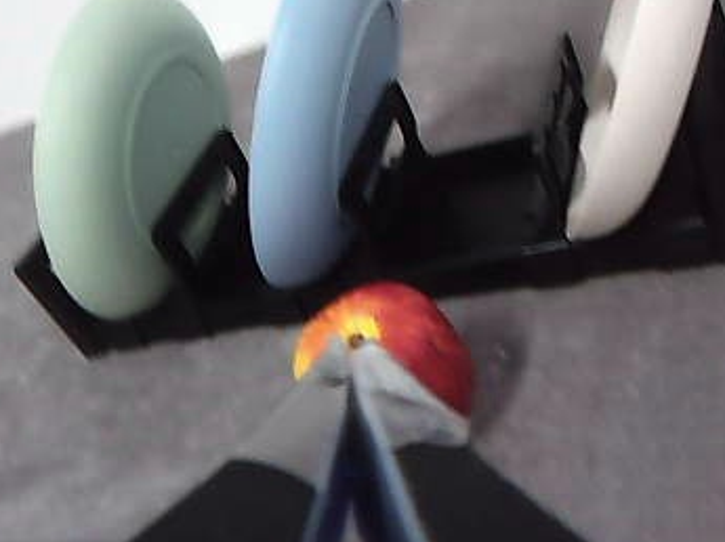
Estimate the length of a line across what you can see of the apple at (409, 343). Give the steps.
Real size ≈ 6.8 cm
Opposite edges: (309, 321), (469, 357)
Apparent size = √((469 - 309)² + (357 - 321)²) = 164 px
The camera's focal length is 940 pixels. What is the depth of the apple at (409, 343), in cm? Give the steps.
Depth = focal length × real size / apparent size = 940 × 6.8 / 164 = 39.0 cm
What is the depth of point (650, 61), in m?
0.330
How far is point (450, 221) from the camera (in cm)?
52.1
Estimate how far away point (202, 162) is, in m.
0.556
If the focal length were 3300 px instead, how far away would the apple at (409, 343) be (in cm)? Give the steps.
Depth = focal length × real size / apparent size = 3300 × 6.8 / 164 = 136.8 cm
